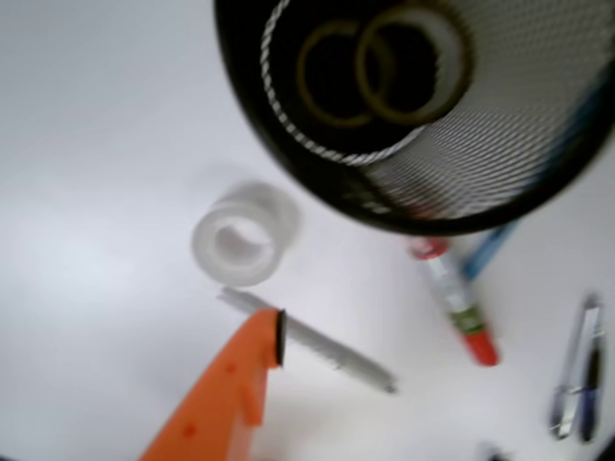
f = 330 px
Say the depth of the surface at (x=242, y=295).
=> Approximately 195 mm
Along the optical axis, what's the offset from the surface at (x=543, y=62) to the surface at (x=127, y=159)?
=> Approximately 67 mm
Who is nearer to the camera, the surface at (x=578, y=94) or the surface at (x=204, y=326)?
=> The surface at (x=578, y=94)
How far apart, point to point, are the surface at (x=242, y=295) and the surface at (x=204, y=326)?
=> Approximately 33 mm
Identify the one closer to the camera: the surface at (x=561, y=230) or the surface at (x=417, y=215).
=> The surface at (x=417, y=215)
